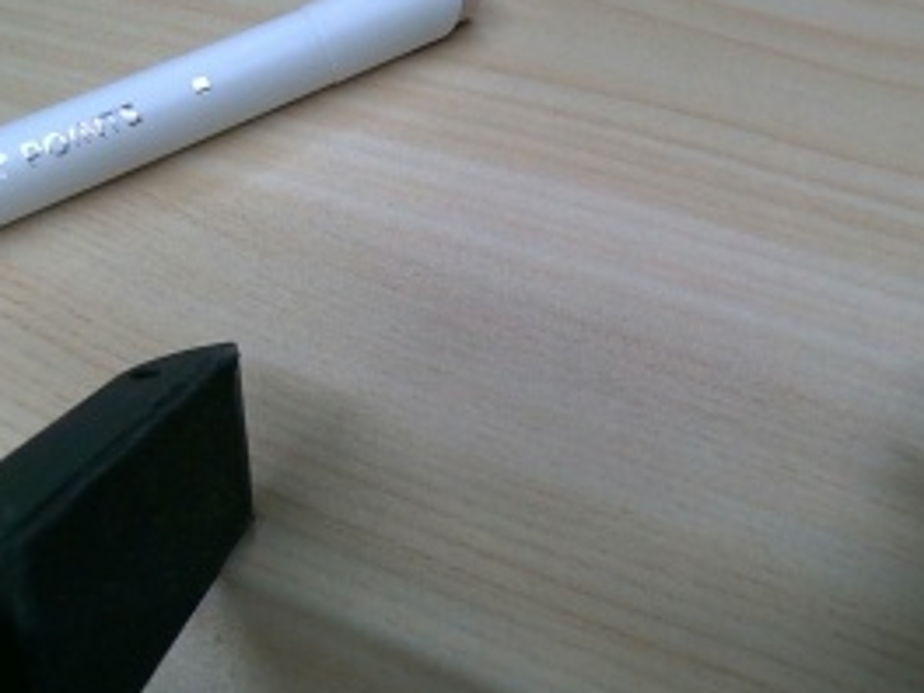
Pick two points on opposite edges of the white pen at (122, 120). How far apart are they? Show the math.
Real size ≈ 1.2 cm
Edges: (107, 84), (140, 161)
Size in the image = √((140 - 107)² + (161 - 84)²) = 84 px
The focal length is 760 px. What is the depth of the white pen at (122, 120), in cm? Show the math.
Depth = focal length × real size / size in the image = 760 × 1.2 / 84 = 10.9 cm
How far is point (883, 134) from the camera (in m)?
0.125
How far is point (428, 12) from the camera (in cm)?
12.7
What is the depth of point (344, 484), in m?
0.098
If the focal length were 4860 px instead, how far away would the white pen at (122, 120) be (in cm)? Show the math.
Depth = focal length × real size / size in the image = 4860 × 1.2 / 84 = 69.4 cm
